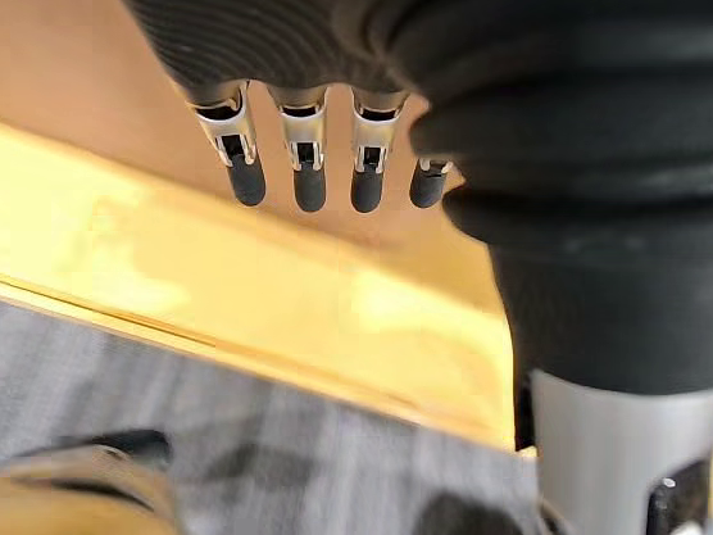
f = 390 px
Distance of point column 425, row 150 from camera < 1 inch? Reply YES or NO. NO.
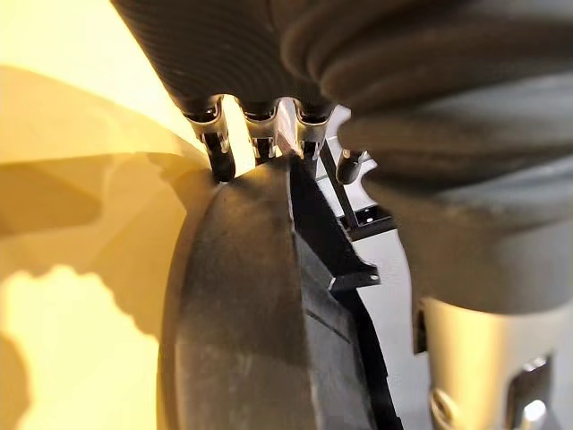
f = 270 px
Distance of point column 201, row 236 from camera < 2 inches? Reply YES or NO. NO.
